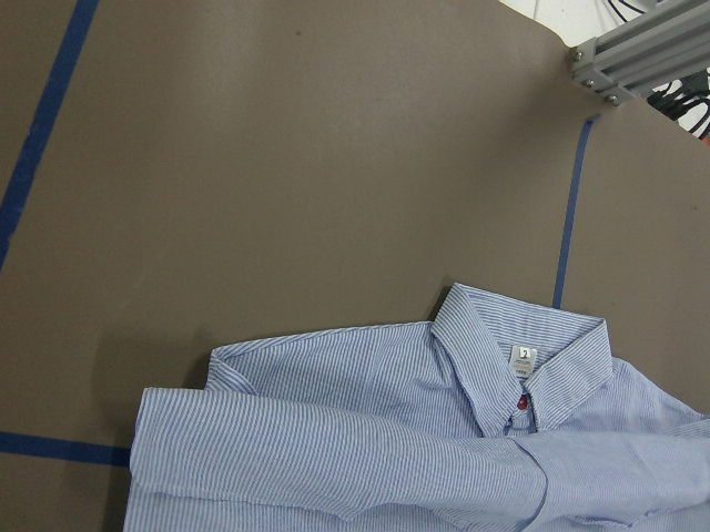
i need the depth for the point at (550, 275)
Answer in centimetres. 44.4
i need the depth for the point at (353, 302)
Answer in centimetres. 35.6
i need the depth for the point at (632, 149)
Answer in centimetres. 50.6
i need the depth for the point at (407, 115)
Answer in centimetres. 38.5
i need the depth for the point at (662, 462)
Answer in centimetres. 44.8
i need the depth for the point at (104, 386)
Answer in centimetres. 28.2
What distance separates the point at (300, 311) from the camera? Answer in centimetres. 33.7
